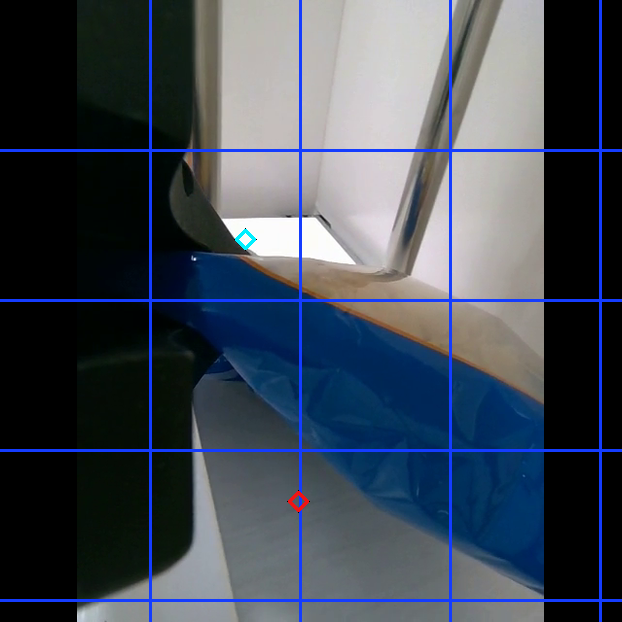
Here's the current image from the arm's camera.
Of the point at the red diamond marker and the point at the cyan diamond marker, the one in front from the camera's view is the point at the red diamond marker.
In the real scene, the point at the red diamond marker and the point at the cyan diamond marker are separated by 389 mm, point to point.
